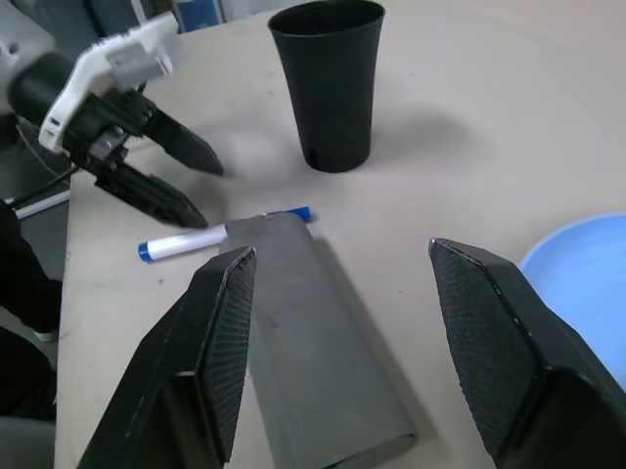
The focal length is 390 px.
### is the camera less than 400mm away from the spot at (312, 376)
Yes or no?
Yes

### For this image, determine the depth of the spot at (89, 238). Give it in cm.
30.3cm, roughly.

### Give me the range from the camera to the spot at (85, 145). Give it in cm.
The spot at (85, 145) sits about 24.6cm away.

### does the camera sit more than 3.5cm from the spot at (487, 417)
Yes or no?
Yes

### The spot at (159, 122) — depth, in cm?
About 31.1cm from the camera.

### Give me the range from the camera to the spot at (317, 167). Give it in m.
Maybe 0.325m.

